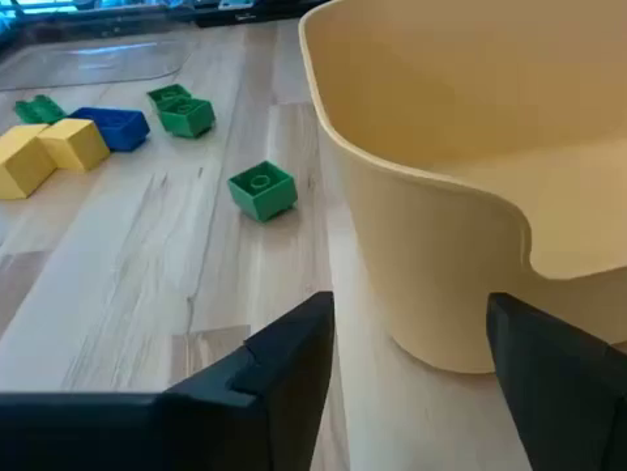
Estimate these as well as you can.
Numbering the items starting from the image's left edge, which gets number 1, the blue block located at (119, 123) or the green block located at (261, 187)?
[a] the green block
[b] the blue block
[b] the blue block
Should someone behind the camera, looking the same way, grab the blue block located at (119, 123) with their left or right hand to avoid reaching across their body?
[a] left
[b] right
[a] left
